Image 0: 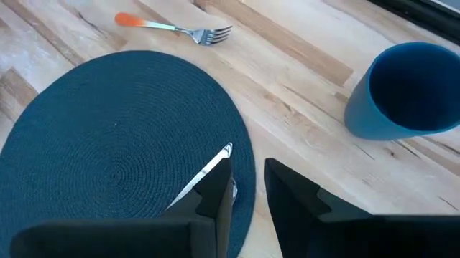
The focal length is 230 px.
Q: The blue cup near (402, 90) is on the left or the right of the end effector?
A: right
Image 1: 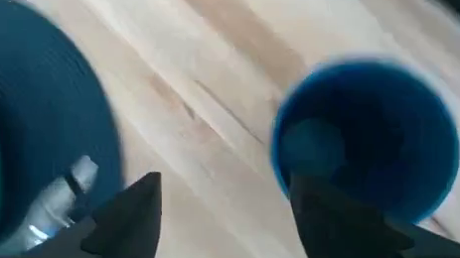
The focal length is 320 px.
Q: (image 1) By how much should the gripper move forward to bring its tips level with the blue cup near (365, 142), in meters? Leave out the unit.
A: 0.10
